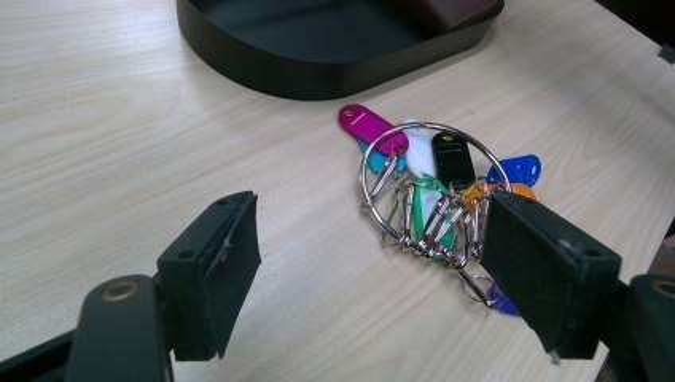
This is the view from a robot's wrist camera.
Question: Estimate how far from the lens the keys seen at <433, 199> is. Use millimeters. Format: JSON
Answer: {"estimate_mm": 191}

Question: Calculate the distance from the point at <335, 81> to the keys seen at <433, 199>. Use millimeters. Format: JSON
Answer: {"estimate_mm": 91}

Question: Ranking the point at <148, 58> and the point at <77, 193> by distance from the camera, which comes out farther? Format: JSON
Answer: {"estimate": "point at <148, 58>"}

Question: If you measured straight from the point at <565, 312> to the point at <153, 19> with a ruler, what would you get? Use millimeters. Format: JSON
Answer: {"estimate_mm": 255}

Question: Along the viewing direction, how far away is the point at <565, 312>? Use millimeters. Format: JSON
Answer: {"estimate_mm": 68}

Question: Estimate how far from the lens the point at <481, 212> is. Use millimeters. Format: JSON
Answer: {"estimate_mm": 195}

